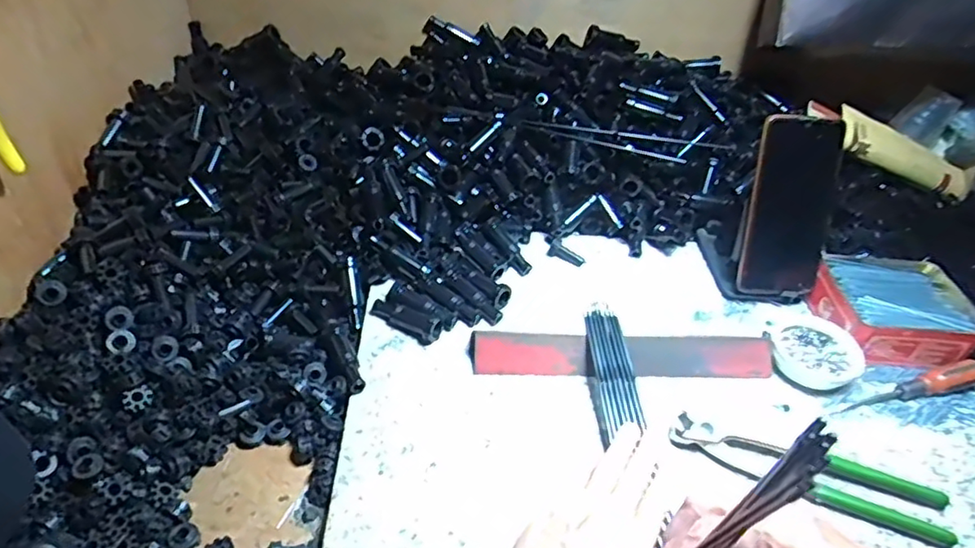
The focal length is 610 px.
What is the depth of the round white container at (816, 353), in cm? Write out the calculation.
Opposite edges: (771, 356), (865, 356)
Physical size ≈ 8.3 cm
Size in the image = 865 - 771 = 94 px
Depth = focal length * physical size / size in the image = 610 * 8.3 / 94 = 53.9 cm
